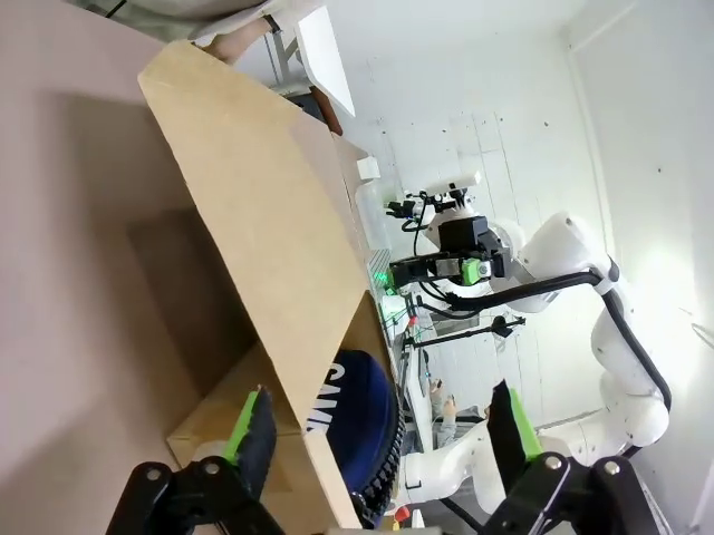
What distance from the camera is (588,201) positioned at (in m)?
2.985

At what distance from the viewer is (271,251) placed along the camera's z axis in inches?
8.40

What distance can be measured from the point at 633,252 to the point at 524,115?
54.92 inches

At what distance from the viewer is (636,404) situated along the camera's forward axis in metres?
0.583

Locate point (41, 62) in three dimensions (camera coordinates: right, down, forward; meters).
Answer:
(-0.165, -0.111, 0.144)

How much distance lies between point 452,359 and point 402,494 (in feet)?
9.713

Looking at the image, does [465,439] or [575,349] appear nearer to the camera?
[465,439]

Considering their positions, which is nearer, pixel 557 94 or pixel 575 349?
pixel 557 94

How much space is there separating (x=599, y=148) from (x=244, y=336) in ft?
11.154

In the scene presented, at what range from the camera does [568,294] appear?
323.0 centimetres

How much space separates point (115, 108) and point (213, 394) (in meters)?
0.194

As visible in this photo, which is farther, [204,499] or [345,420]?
[345,420]

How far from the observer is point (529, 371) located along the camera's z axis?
3506 mm

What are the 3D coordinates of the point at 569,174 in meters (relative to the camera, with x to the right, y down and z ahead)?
(1.751, -0.820, 2.961)

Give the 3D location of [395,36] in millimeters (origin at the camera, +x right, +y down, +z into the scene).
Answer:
(273, -1697, 2543)

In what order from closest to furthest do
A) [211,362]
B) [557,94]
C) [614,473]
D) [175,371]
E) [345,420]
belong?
[614,473]
[175,371]
[211,362]
[345,420]
[557,94]

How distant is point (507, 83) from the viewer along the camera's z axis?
2841 millimetres

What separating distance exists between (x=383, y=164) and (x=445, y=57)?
1030 mm

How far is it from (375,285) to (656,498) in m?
3.139

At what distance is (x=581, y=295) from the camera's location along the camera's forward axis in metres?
3.204

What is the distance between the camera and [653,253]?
7.686 feet

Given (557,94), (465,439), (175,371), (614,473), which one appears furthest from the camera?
(557,94)

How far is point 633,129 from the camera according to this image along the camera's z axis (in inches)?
87.18
